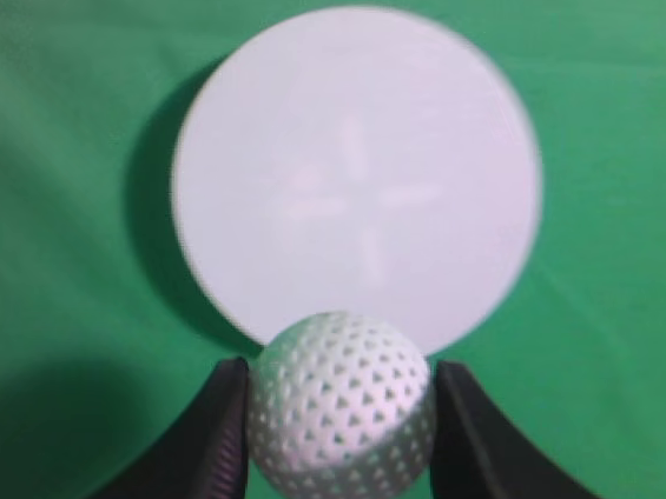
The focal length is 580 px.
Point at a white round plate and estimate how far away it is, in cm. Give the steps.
Location: (356, 171)
Opposite edges: (173, 167), (540, 188)
Apparent size = sqrt((540 - 173)^2 + (188 - 167)^2) = 368 px
Real size ≈ 12.2 cm
Distance from the camera = focal length * real size / apparent size = 580 * 12.2 / 368 = 19.2 cm
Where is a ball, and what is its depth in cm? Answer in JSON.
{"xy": [341, 423], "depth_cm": 10.2}
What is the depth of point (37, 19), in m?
0.194
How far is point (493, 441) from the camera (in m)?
0.087
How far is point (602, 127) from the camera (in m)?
0.194
